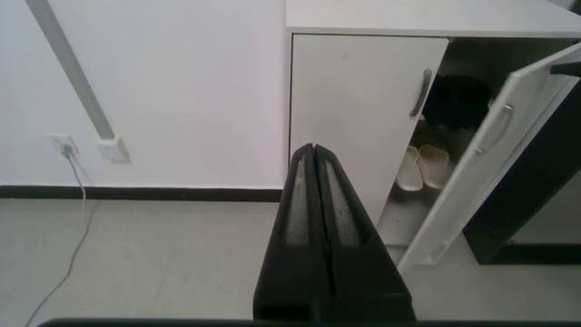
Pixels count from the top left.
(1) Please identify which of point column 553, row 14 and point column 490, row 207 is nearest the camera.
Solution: Point column 553, row 14
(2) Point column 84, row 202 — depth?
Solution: 123.1 cm
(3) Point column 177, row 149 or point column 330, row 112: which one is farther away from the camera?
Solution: Point column 177, row 149
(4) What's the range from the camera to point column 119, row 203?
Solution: 123.2 cm
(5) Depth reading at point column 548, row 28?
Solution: 50.6 cm
